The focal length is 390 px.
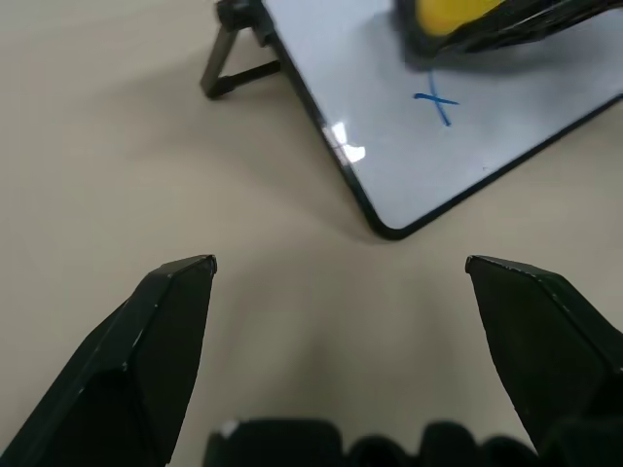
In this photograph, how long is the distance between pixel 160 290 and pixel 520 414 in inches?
3.00

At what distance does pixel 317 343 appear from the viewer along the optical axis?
0.14 m

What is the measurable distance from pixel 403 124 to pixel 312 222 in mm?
64

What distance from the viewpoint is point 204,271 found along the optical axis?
96 millimetres

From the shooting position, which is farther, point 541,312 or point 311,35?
point 311,35

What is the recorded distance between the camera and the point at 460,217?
0.19m

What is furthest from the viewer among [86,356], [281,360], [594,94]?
[594,94]

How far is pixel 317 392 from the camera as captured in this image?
0.13 meters

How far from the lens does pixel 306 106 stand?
0.561ft

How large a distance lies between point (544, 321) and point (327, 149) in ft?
0.40

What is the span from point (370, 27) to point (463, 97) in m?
0.06

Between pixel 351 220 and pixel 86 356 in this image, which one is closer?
pixel 86 356

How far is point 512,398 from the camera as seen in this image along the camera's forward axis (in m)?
0.08

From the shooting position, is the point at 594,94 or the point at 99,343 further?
the point at 594,94

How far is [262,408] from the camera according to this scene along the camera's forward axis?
122mm

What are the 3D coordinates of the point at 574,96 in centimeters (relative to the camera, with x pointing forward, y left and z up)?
(22.1, -15.4, 8.1)

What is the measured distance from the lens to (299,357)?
0.14 metres

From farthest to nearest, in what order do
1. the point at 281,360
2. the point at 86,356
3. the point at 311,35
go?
the point at 311,35, the point at 281,360, the point at 86,356

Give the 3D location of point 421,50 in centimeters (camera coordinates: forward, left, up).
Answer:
(17.2, -5.0, 8.4)

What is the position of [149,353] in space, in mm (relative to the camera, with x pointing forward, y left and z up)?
(64, 27, -20)

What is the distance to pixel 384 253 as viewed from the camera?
17.2 centimetres
